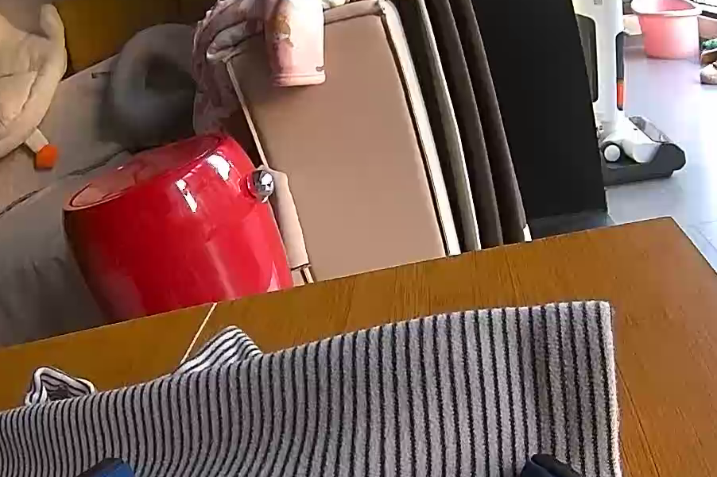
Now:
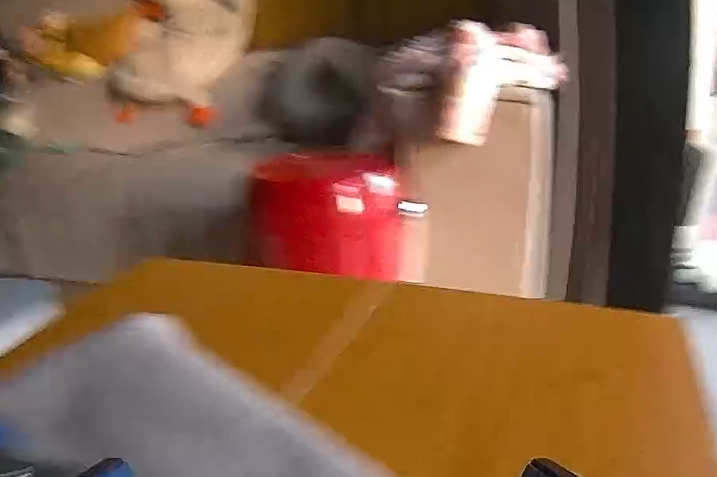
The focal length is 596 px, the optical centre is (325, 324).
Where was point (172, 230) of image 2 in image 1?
[35, 293]
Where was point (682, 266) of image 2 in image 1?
[608, 143]
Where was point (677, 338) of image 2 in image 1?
[671, 255]
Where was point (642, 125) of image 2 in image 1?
[512, 7]
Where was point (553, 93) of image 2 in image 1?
out of view
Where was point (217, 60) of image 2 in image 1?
[44, 93]
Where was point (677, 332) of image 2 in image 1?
[666, 244]
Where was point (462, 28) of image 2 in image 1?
out of view
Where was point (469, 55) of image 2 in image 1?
out of view
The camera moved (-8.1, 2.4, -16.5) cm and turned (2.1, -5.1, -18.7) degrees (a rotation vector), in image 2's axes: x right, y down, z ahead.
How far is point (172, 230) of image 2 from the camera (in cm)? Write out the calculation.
Same point in image 1: (35, 293)
Lens distortion: too large to triangulate
Depth ≈ 123.9 cm
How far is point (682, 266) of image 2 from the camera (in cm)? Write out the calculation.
Same point in image 1: (608, 143)
Lens distortion: too large to triangulate
Depth ≈ 159.0 cm
